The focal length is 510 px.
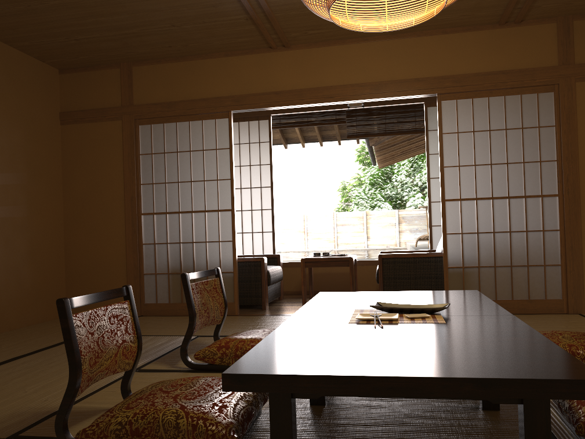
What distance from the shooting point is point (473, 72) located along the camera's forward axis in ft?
14.7

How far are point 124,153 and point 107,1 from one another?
162 cm

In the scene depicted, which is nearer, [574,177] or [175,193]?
[574,177]

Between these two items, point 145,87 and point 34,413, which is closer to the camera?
point 34,413

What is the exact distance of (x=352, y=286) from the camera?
17.0 feet

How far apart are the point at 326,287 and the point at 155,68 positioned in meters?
3.20

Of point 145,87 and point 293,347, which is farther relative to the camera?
point 145,87

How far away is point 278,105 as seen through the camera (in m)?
4.81

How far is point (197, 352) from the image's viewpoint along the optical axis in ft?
9.26

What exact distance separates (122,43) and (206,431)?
12.9 ft

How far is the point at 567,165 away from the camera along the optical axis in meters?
4.31

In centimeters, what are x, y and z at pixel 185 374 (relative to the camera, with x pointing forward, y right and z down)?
(278, -58, 85)

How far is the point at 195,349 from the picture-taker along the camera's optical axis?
3418 millimetres

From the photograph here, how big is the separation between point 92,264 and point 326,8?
151 inches

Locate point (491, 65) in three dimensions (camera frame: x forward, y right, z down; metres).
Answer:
(4.46, 1.72, -1.33)

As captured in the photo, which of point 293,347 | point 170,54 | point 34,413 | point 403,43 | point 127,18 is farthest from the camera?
point 170,54

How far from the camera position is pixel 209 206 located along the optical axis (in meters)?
9.39

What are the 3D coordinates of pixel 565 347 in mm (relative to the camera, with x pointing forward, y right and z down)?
(2458, 1314, 614)

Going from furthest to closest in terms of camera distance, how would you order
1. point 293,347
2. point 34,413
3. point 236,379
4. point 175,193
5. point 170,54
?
1. point 175,193
2. point 170,54
3. point 34,413
4. point 293,347
5. point 236,379

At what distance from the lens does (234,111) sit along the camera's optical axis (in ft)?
16.2

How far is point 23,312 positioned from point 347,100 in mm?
3478

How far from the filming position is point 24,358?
3310mm

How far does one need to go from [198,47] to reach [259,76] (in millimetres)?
614
